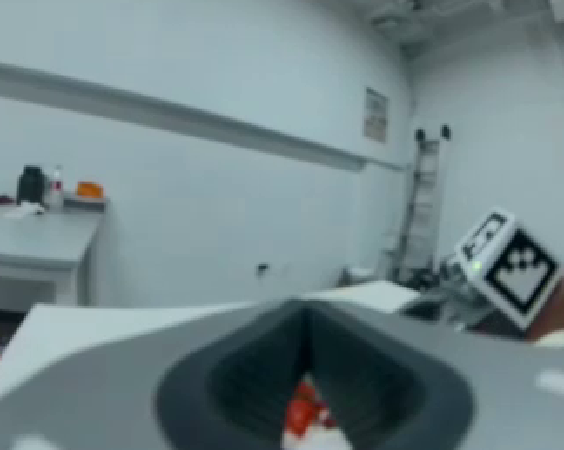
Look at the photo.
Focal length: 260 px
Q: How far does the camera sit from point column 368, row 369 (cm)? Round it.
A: 8 cm
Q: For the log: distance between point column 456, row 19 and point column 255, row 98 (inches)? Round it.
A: 107 in
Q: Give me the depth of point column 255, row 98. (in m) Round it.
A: 1.73 m
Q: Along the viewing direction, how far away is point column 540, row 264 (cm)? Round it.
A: 15 cm
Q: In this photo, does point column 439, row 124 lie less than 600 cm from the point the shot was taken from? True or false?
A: true
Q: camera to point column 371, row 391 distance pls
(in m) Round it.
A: 0.08 m
